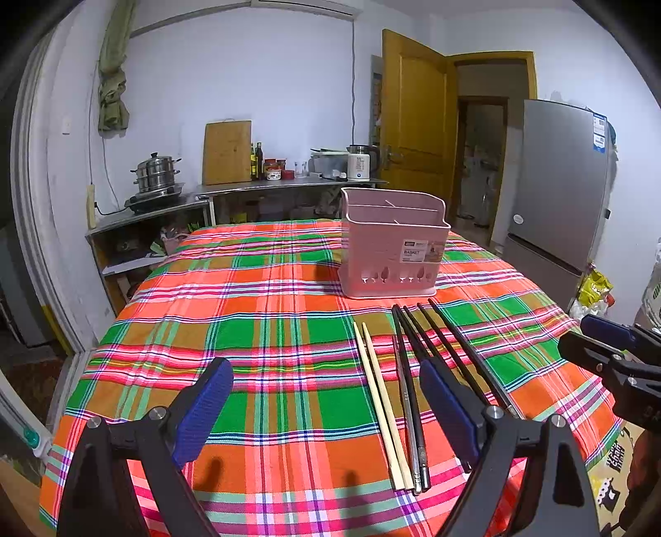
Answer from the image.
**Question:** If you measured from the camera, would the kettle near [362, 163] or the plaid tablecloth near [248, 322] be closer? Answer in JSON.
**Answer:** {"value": "plaid tablecloth"}

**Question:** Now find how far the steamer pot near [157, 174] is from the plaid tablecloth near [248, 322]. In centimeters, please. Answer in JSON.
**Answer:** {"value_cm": 131.3}

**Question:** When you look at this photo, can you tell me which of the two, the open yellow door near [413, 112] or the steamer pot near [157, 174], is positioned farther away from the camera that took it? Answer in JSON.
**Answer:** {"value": "open yellow door"}

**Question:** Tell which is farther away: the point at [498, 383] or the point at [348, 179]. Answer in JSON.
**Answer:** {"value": "point at [348, 179]"}

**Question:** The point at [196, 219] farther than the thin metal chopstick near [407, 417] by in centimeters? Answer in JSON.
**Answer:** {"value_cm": 101.9}

